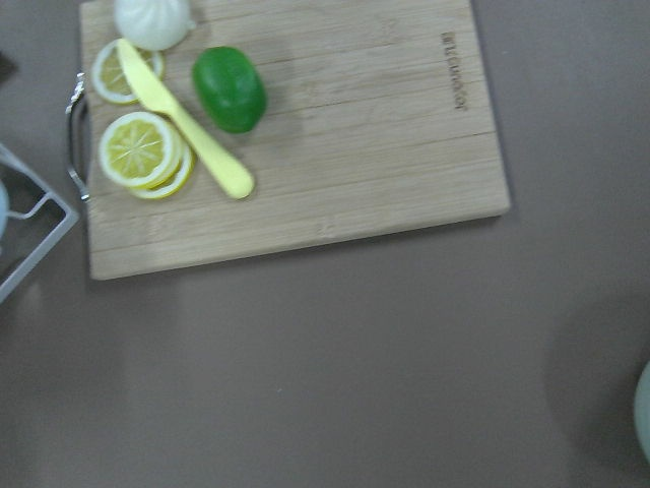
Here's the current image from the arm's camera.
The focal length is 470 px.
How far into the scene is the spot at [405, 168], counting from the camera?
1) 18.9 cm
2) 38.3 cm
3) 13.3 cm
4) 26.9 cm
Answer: 2
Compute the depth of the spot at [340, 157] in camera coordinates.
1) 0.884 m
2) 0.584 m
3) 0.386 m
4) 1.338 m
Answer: 3
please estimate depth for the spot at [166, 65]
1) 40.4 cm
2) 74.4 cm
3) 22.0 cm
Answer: 1
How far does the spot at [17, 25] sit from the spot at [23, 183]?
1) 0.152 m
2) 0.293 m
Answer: 1
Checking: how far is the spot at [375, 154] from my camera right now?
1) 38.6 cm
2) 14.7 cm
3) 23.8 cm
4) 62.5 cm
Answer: 1
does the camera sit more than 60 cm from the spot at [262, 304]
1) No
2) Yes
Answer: 1
